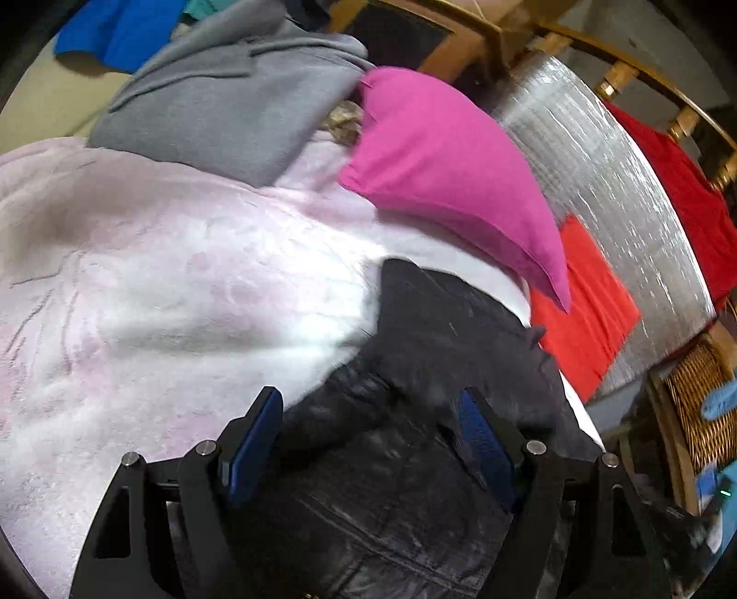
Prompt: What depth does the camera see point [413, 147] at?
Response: About 10.3 inches

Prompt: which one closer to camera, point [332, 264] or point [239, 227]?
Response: Point [239, 227]

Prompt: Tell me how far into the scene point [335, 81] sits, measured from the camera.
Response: About 12.7 inches

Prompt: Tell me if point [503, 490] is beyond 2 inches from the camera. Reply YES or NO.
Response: YES

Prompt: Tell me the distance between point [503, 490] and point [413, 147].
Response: About 11.9 inches

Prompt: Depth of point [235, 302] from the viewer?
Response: About 6.9 inches

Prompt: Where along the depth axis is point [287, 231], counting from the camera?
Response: About 9.8 inches

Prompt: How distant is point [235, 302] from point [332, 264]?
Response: About 4.2 inches

